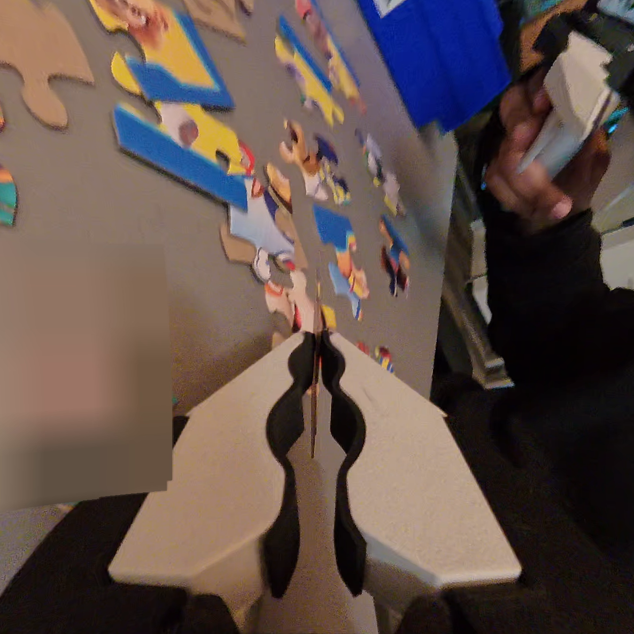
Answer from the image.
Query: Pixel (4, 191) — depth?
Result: 128mm
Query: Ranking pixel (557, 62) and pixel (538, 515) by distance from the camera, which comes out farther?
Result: pixel (557, 62)
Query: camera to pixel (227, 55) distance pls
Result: 248mm
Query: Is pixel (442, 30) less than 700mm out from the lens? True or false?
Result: true
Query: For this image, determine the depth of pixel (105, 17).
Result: 182mm
